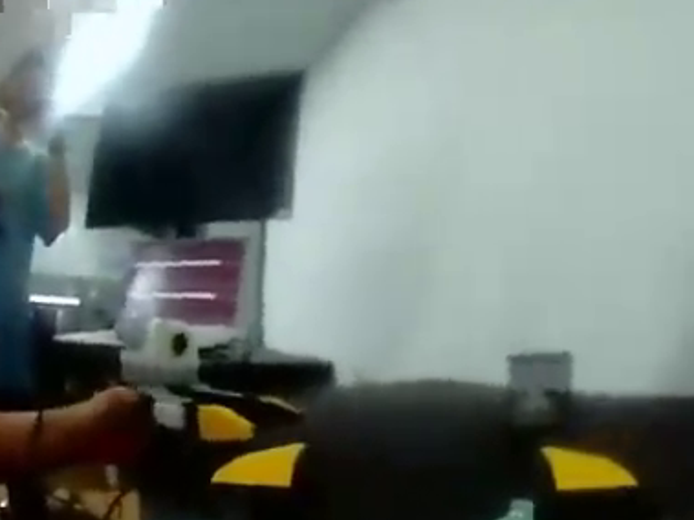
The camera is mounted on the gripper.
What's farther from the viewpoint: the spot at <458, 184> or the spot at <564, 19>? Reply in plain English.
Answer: The spot at <458, 184>, by depth.
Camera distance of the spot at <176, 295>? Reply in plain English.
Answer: 89.1 centimeters.
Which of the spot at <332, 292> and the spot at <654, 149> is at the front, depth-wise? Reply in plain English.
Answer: The spot at <654, 149> is closer.
